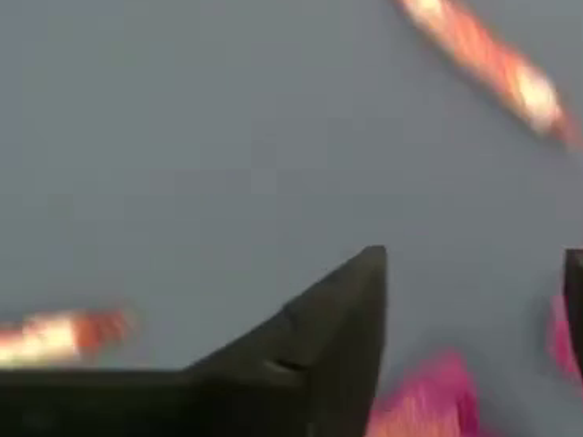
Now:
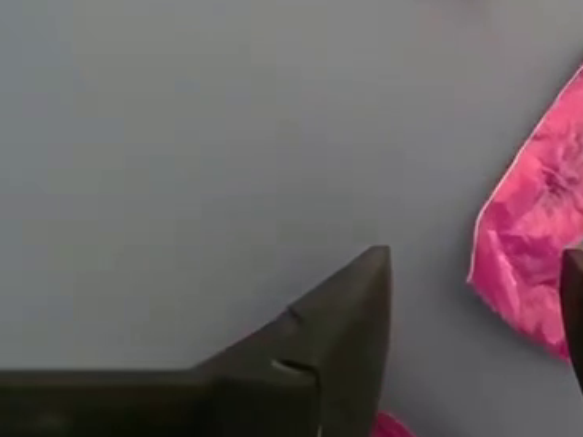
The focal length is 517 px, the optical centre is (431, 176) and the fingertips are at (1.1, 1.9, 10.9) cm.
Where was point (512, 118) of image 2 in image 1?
[579, 225]
